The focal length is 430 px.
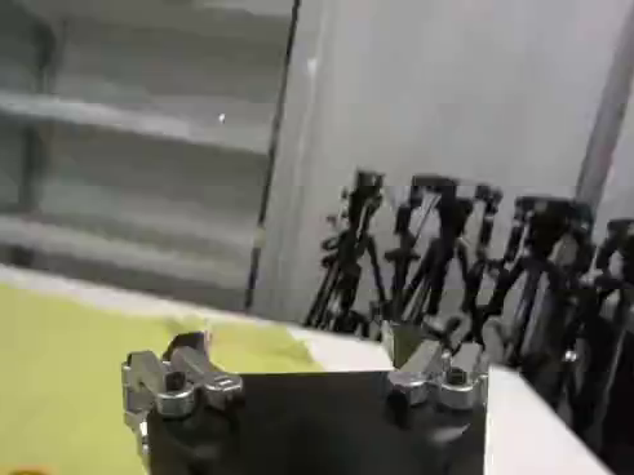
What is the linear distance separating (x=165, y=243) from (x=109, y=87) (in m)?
0.637

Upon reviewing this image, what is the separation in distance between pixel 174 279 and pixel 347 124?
2.767ft

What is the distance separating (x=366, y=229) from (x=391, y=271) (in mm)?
451

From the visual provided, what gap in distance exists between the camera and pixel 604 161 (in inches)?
62.42

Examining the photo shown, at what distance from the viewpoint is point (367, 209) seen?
1097mm

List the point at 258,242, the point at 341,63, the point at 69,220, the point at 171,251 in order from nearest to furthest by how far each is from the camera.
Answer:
the point at 258,242
the point at 171,251
the point at 69,220
the point at 341,63

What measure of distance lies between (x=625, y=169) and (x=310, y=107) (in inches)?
45.68

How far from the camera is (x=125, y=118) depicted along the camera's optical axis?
1075mm

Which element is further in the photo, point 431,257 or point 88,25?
point 88,25

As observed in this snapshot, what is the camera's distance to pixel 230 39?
4.697 ft

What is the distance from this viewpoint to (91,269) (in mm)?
1491

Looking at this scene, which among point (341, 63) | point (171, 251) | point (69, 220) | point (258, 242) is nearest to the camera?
point (258, 242)

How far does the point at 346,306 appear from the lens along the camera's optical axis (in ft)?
3.728

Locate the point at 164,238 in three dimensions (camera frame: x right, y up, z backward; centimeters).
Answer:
(-50.2, -0.3, -137.7)

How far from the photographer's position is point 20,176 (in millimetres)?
1432

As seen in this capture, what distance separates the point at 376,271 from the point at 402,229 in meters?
0.153

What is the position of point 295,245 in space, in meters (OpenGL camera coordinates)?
(-0.085, -0.033, -1.612)

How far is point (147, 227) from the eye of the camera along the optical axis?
1.454 meters

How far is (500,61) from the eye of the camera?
61.49 inches

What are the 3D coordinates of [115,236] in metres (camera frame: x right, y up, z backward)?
(-0.616, 0.002, -1.268)

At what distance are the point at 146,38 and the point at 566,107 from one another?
1.502 m

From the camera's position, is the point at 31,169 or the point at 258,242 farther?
the point at 31,169

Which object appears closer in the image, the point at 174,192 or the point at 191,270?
the point at 191,270
